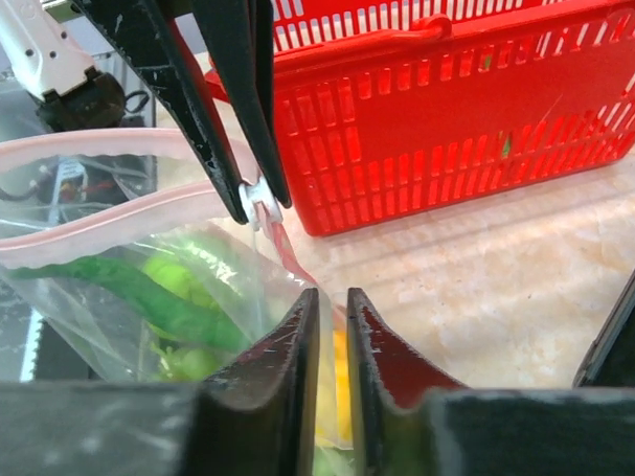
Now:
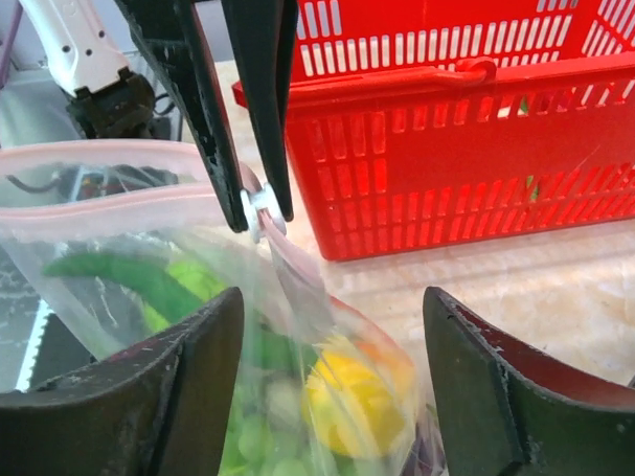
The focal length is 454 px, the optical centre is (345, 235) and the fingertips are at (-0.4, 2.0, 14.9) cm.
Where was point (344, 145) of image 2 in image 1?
[314, 117]
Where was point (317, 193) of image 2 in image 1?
[294, 167]
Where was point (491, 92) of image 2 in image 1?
[449, 49]
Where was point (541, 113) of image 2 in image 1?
[501, 67]
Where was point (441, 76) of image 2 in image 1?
[399, 37]
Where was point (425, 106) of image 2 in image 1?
[388, 69]
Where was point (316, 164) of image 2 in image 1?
[289, 138]
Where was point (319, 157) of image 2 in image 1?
[291, 130]
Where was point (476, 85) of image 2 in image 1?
[433, 43]
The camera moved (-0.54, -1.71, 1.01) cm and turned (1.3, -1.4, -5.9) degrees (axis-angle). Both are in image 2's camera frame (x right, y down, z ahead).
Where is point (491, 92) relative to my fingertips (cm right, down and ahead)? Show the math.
Match in image 1: (449, 49)
Lens distortion: small
Without the rotation = (449, 49) rotated by (-1.3, 1.4, 5.9) degrees = (478, 72)
Shift in y = 72 − 92 = -20 px
Pixels from centre = 72 − 235 = -163 px
Depth = (focal length × move down − pixels from centre × move ahead) ÷ shift = (454 × (-1.71) − (-163) × 1.01) ÷ (-20) = (-776.34 − (-164.63)) ÷ (-20) = -611.71 ÷ (-20) = 30.6 cm
Right of the camera = (x − centre x) × depth ÷ focal length = (491 − 345) × 30.6 ÷ 454 = 9.8 cm
Down from the camera = (y − centre y) × depth ÷ focal length = (92 − 235) × 30.6 ÷ 454 = -9.6 cm
From the fingertips = (right, down, depth) − fingertips = (9.8, -9.6, 30.6) − (-0.4, 2.0, 14.9) = (10.2, -11.6, 15.7) cm
Between the fingers? no
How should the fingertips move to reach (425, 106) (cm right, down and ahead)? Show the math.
Match in image 1: (388, 69)
Lens distortion: small
Without the rotation = (388, 69) rotated by (-1.3, 1.4, 5.9) degrees = (415, 86)
Shift in y = 86 − 106 = -20 px
Pixels from centre = 86 − 235 = -149 px
Depth = (focal length × move down − pixels from centre × move ahead) ÷ shift = (454 × (-1.71) − (-149) × 1.01) ÷ (-20) = (-776.34 − (-150.49)) ÷ (-20) = -625.85 ÷ (-20) = 31.3 cm
Right of the camera = (x − centre x) × depth ÷ focal length = (425 − 345) × 31.3 ÷ 454 = 5.5 cm
Down from the camera = (y − centre y) × depth ÷ focal length = (106 − 235) × 31.3 ÷ 454 = -8.9 cm
From the fingertips = (right, down, depth) − fingertips = (5.5, -8.9, 31.3) − (-0.4, 2.0, 14.9) = (5.9, -10.9, 16.4) cm
Between the fingers? no
